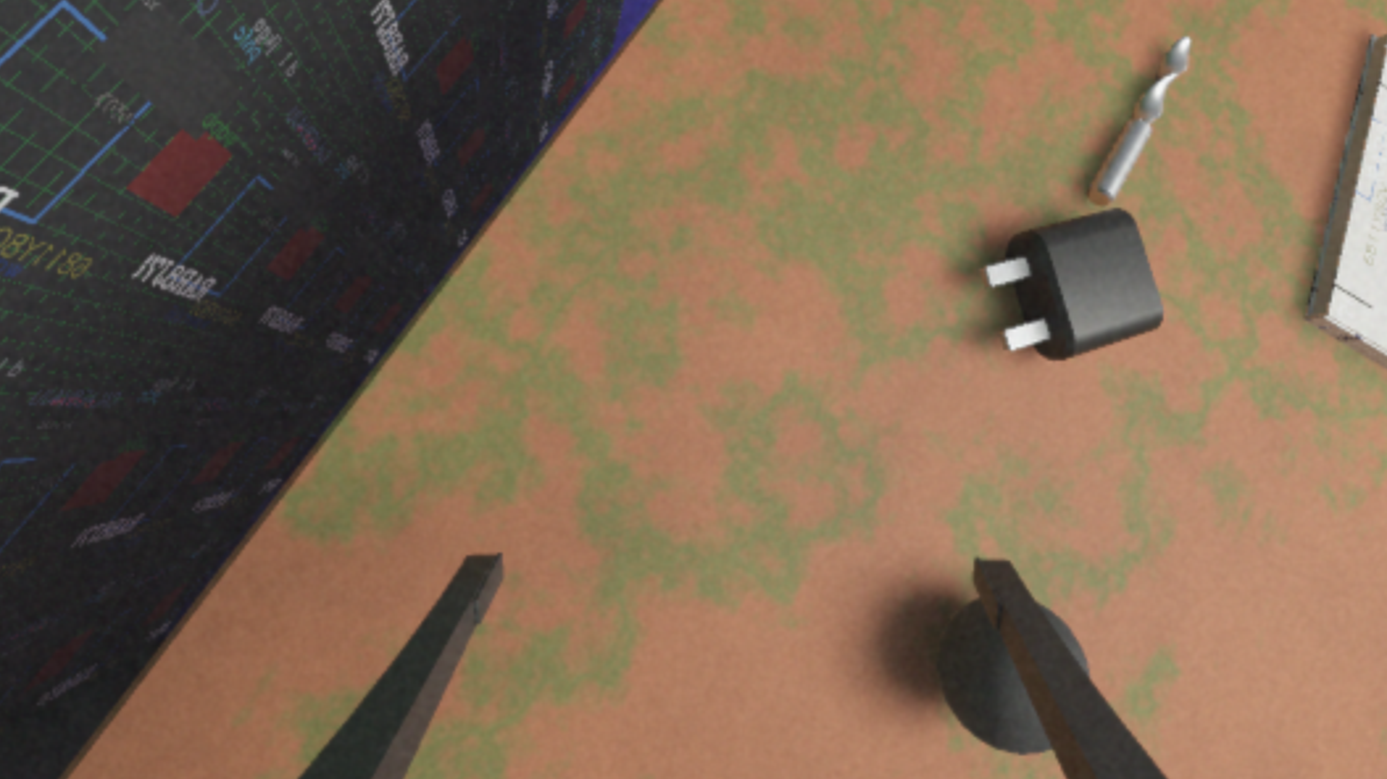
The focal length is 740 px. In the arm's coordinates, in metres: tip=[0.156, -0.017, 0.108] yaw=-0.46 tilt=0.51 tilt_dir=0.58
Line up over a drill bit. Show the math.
Drill bit: pixel (1138, 127)
Spot straight below the gripper: (670, 518)
Error right in the picture ≈ 0.172 m
Error up in the picture ≈ 0.139 m
Picture right, in the arm's axes = (cos(yaw), sin(yaw)) = (cos(-0.46), sin(-0.46)) = (0.896, -0.444)
Picture up, in the arm's axes = (-sin(yaw), cos(yaw)) = (0.444, 0.896)
Move = error right * picture right + error up * picture up = 0.172 * (0.896, -0.444) + 0.139 * (0.444, 0.896) = (0.216, 0.048) m
Target = tip + move = (0.156, -0.017) + (0.216, 0.048) = (0.372, 0.031) m
Length of the move = sqrt(0.216^2 + 0.048^2) = 0.221 m
Already lined up (within 0.02 m)? 0.221 >= 0.02, so no
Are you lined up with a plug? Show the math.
Plug: pixel (1080, 285)
Spot straight below the gripper: (670, 518)
Error right in the picture ≈ 0.131 m
Error up in the picture ≈ 0.075 m
Picture right, in the arm's axes = (cos(yaw), sin(yaw)) = (cos(-0.46), sin(-0.46)) = (0.896, -0.444)
Picture up, in the arm's axes = (-sin(yaw), cos(yaw)) = (0.444, 0.896)
Move = error right * picture right + error up * picture up = 0.131 * (0.896, -0.444) + 0.075 * (0.444, 0.896) = (0.151, 0.009) m
Target = tip + move = (0.156, -0.017) + (0.151, 0.009) = (0.307, -0.008) m
Length of the move = sqrt(0.151^2 + 0.009^2) = 0.151 m
Lined up (within 0.02 m)? 0.151 >= 0.02, so no
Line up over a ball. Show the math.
Ball: pixel (993, 680)
Spot straight below the gripper: (670, 518)
Error right in the picture ≈ 0.083 m
Error up in the picture ≈ -0.040 m
Picture right, in the arm's axes = (cos(yaw), sin(yaw)) = (cos(-0.46), sin(-0.46)) = (0.896, -0.444)
Picture up, in the arm's axes = (-sin(yaw), cos(yaw)) = (0.444, 0.896)
Move = error right * picture right + error up * picture up = 0.083 * (0.896, -0.444) + (-0.040) * (0.444, 0.896) = (0.057, -0.073) m
Target = tip + move = (0.156, -0.017) + (0.057, -0.073) = (0.213, -0.090) m
Length of the move = sqrt(0.057^2 + (-0.073)^2) = 0.093 m
Already lined up (within 0.02 m)? 0.093 >= 0.02, so no
